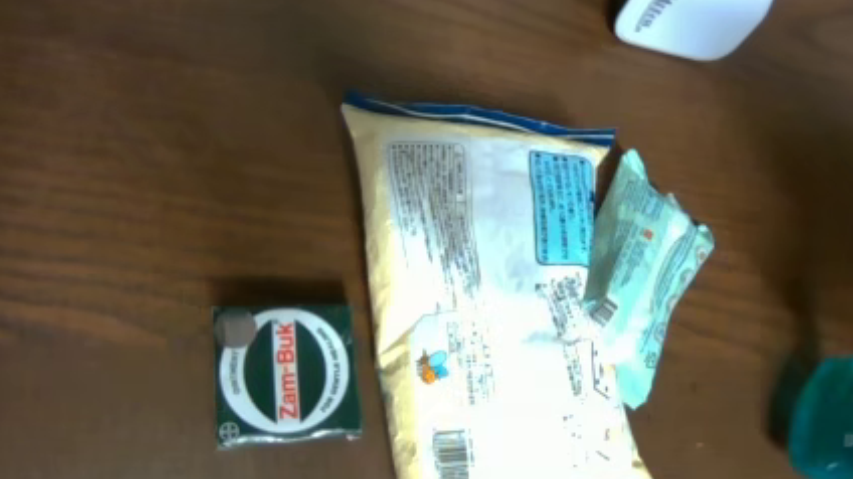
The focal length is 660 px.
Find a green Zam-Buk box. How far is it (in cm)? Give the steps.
Location: (286, 345)
Edges: (218, 378), (355, 374)
Apparent size = √((355 - 218)² + (378 - 374)²) = 137 px
True size ≈ 5.9 cm
Distance from the camera = focal length × true size / apparent size = 660 × 5.9 / 137 = 28.4 cm
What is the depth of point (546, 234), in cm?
29.3
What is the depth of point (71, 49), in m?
0.307
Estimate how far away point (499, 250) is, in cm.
29.5
